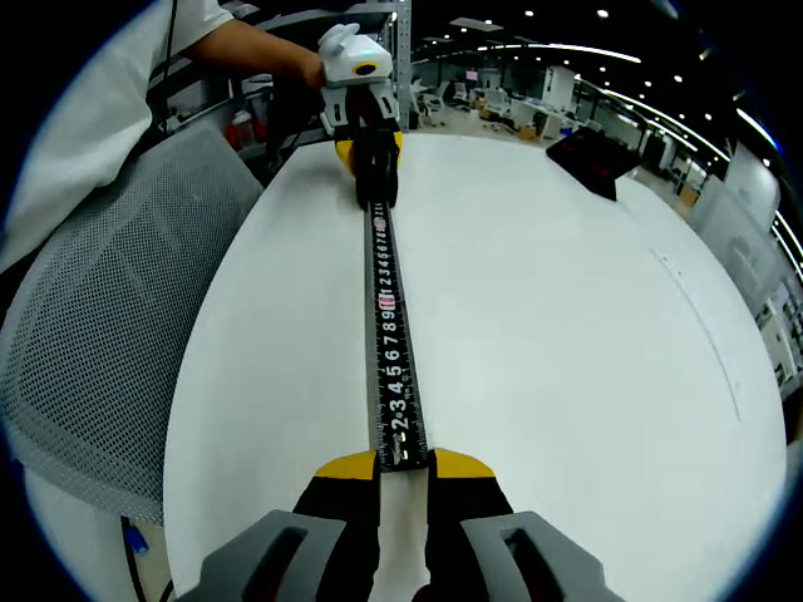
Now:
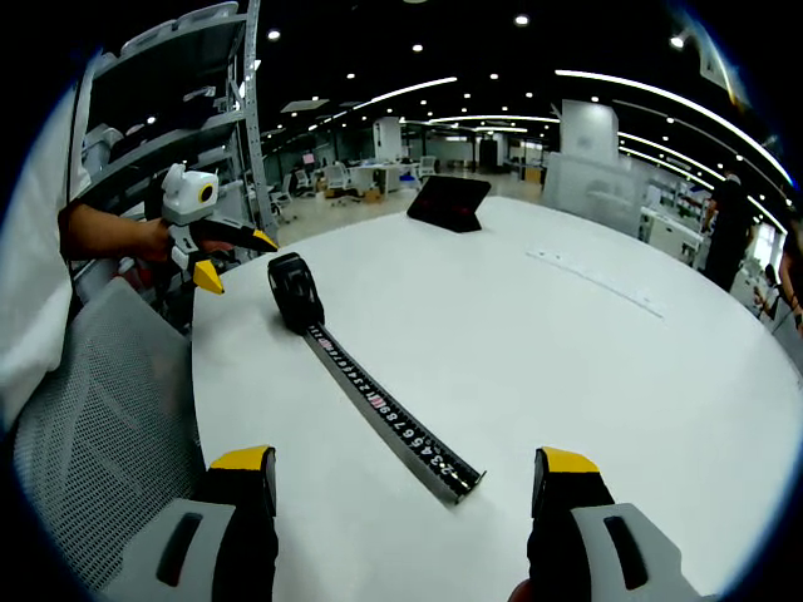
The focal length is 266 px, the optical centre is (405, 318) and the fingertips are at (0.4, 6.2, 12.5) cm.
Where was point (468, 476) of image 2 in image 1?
[415, 449]
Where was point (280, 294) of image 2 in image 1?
[359, 162]
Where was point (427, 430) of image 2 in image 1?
[413, 364]
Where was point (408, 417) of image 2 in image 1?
[405, 336]
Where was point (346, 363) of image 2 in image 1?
[387, 249]
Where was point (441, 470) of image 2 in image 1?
[392, 421]
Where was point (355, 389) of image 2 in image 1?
[373, 278]
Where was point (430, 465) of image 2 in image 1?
[385, 408]
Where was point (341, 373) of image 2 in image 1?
[372, 256]
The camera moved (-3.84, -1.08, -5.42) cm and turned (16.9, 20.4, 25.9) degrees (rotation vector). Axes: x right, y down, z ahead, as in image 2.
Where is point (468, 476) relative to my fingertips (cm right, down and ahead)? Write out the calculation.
Match in image 1: (415, 449)
Lens distortion: too large to triangulate
Depth ≈ 14.6 cm
Right of the camera ≈ 4.1 cm
Down from the camera ≈ 10.2 cm
From the fingertips = (right, down, depth) - fingertips = (4.1, 10.2, 14.6) - (0.4, 6.2, 12.5) = (3.7, 4.0, 2.1) cm
Would closing now pinch that exact spot? no
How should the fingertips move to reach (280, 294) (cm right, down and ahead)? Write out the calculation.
Match in image 1: (359, 162)
Lens distortion: large, but it has little effect on this depth
Corrected for the turn = (359, 162) rotated by (-16.9, -20.4, -25.9) degrees = (211, 293)
Parallax in x = 211 - 280 = -69 px
Pixels from centre = 211 - 405 = -194 px
Depth = (focal length × move right - pixels from centre × move ahead) / parallax = (266 × (-3.84) - (-194) × (-5.42)) / (-69) = (-1021.44 - 1051.48) / (-69) = -2072.92 / (-69) = 30.0 cm
Right of the camera ≈ -15.3 cm
Down from the camera ≈ -3.0 cm
From the fingertips = (right, down, depth) - fingertips = (-15.3, -3.0, 30.0) - (0.4, 6.2, 12.5) = (-15.7, -9.2, 17.5) cm
Would closing now pinch that exact spot? no
